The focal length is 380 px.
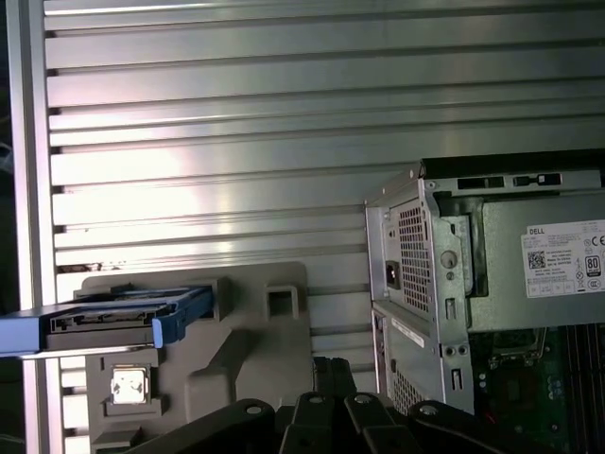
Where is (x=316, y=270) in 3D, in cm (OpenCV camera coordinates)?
(1.4, 3.8, 37.4)

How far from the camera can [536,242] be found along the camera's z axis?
0.220m

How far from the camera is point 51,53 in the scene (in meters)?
0.374

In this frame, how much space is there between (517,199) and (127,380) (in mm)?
354

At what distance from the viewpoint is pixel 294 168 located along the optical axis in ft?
1.237

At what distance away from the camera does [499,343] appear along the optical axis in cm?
35.0

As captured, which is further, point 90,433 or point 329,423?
point 90,433

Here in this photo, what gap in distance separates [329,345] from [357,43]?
30.8 centimetres

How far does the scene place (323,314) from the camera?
37.2 centimetres

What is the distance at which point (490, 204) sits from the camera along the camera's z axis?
0.718ft

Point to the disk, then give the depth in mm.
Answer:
[114,317], 217 mm

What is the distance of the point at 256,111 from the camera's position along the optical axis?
378mm

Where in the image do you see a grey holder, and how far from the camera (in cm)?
[256,341], 36.5 cm

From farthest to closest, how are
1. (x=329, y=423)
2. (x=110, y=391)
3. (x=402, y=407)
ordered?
1. (x=110, y=391)
2. (x=402, y=407)
3. (x=329, y=423)

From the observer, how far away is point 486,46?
0.387m

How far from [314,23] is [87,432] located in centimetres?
47.0

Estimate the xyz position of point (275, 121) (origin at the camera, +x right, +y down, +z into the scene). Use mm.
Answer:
(-27, -112, 378)

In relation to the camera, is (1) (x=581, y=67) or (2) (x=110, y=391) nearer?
(2) (x=110, y=391)

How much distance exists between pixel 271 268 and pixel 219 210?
78 mm
